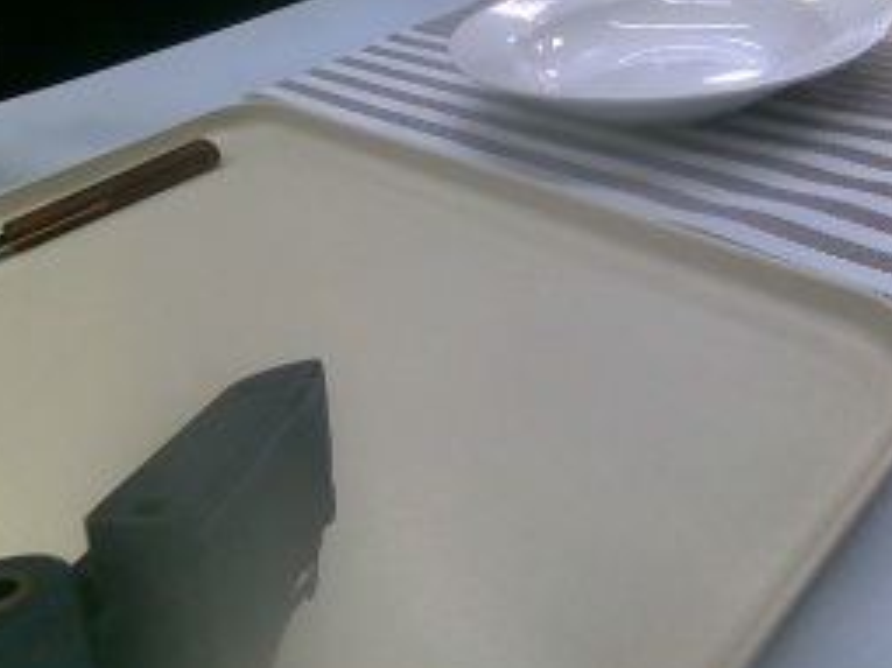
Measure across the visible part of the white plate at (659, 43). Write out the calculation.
True span ≈ 19.4 cm
Edges: (452, 55), (885, 28)
Span in pixels = √((885 − 452)² + (55 − 28)²) = 434 px
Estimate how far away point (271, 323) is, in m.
0.26
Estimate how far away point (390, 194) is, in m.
0.32
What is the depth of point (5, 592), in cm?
6.1
